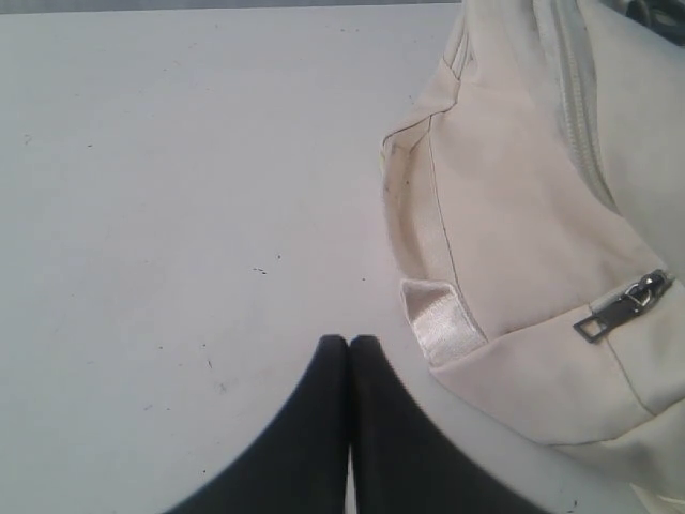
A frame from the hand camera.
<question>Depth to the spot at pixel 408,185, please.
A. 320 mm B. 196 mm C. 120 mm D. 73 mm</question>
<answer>A</answer>
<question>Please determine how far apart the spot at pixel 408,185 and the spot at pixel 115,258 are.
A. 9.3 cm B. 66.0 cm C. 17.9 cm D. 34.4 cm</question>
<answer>C</answer>
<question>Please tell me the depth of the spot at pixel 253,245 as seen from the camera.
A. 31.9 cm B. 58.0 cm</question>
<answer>A</answer>
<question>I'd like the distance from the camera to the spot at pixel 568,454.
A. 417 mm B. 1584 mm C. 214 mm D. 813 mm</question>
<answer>C</answer>
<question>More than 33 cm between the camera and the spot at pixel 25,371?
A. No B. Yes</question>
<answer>A</answer>
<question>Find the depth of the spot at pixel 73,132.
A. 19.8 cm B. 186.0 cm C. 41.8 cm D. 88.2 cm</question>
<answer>C</answer>
